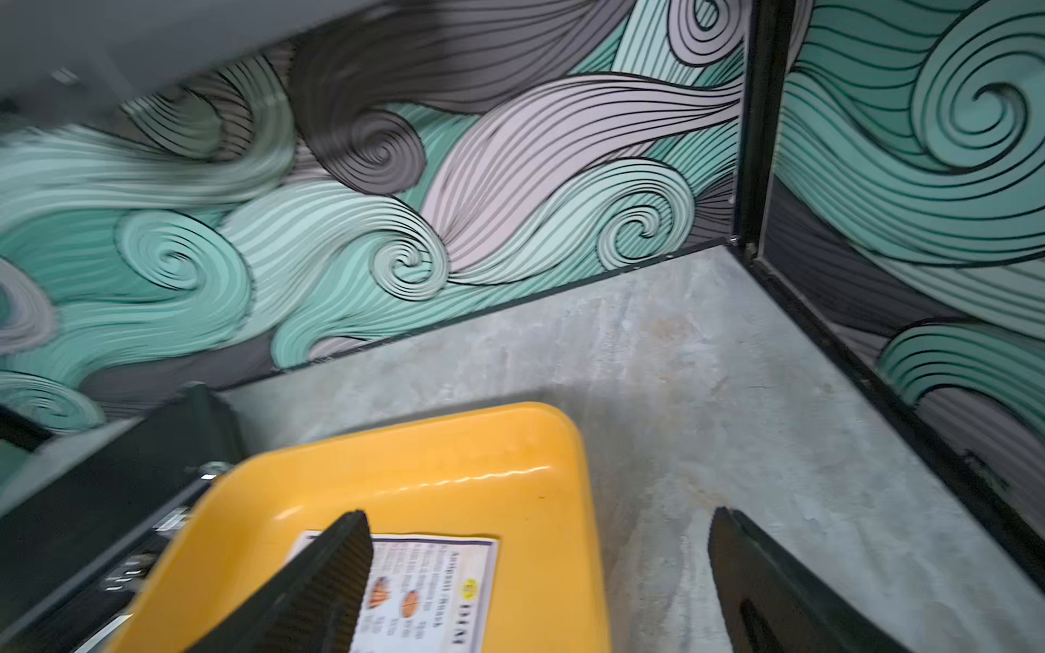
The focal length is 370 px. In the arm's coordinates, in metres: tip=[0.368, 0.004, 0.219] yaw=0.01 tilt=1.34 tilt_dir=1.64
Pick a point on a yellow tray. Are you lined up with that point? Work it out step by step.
Yellow tray: at (452, 452)
Where the gripper would land if lowered straight down: below the picture
Error right in the picture ≈ -0.125 m
Error up in the picture ≈ 0.150 m
Picture right, in the arm's axes = (cos(yaw), sin(yaw)) = (cos(0.01), sin(0.01)) = (1.000, 0.010)
Picture up, in the arm's axes = (-sin(yaw), cos(yaw)) = (-0.010, 1.000)
Move = error right × picture right + error up × picture up = -0.125 × (1.000, 0.010) + 0.150 × (-0.010, 1.000) = (-0.127, 0.149) m
Target = tip + move = (0.368, 0.004) + (-0.127, 0.149) = (0.241, 0.153) m
Distance to move = √((-0.127)² + 0.149²) = 0.196 m
Lined up (within 0.02 m)? 0.196 ≥ 0.02, so no
